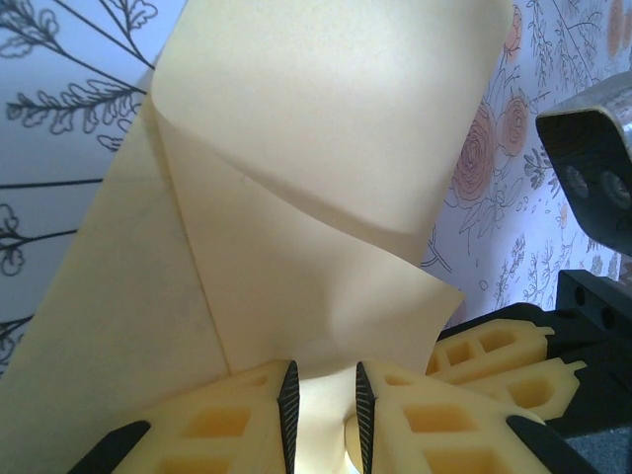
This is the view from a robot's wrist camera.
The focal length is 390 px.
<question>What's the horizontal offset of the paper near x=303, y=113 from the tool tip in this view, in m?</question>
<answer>About 0.005 meters left, I think.</answer>
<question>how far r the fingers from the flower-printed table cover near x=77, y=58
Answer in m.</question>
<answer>The flower-printed table cover near x=77, y=58 is 0.081 meters away.</answer>
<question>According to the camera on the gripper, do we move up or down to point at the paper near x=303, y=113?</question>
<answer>Up, toward the paper near x=303, y=113.</answer>
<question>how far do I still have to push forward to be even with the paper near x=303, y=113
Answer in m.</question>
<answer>0.022 meters from the fingertips.</answer>
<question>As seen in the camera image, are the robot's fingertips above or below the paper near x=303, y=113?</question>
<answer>The robot's fingertips appear below the paper near x=303, y=113 in the camera image.</answer>
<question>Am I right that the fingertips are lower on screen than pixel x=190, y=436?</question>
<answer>No.</answer>
